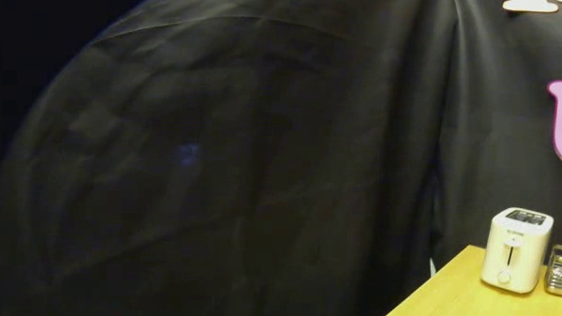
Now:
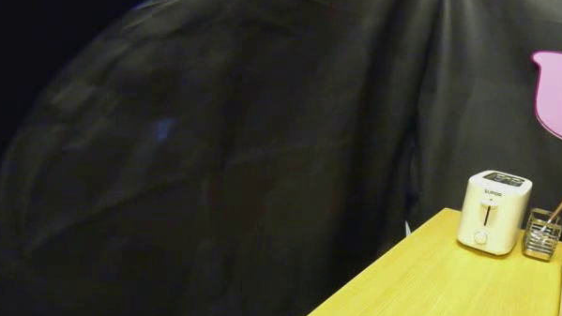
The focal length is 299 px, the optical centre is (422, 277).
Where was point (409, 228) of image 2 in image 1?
[434, 267]
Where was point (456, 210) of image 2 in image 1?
[480, 248]
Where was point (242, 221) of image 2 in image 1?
[275, 261]
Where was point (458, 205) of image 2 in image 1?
[482, 244]
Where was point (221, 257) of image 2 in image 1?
[255, 294]
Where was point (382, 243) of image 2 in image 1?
[408, 282]
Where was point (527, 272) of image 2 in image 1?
[550, 309]
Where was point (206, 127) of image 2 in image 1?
[238, 168]
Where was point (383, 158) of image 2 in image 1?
[408, 196]
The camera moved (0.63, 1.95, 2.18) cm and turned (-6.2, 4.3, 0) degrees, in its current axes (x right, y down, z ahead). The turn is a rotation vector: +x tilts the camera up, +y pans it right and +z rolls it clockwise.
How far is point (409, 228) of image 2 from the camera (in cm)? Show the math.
Match in image 1: (434, 267)
Lens distortion: too large to triangulate
Depth by eye ≈ 95.2 cm
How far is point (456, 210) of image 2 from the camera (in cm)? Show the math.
Match in image 1: (480, 248)
Lens distortion: too large to triangulate
Depth by eye ≈ 85.0 cm
